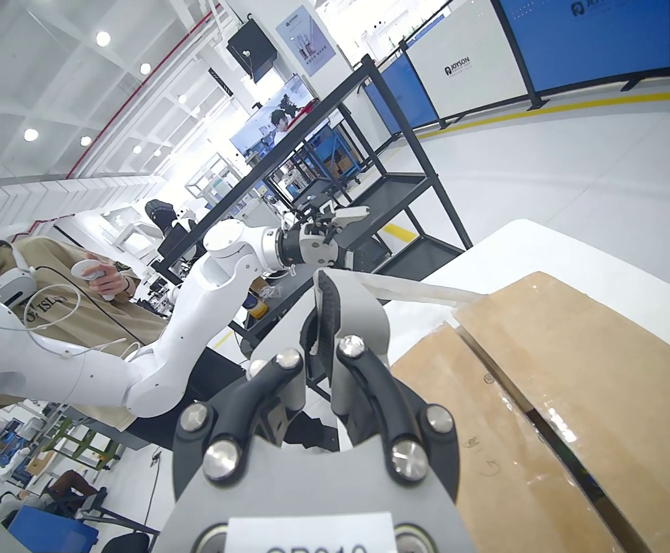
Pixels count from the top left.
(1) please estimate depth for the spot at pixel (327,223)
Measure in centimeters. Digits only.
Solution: 39.5
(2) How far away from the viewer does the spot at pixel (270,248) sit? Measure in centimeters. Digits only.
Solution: 40.8
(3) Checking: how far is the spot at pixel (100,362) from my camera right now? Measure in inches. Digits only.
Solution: 15.6
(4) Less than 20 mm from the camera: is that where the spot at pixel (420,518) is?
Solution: nope
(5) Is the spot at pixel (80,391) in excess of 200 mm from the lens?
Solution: yep
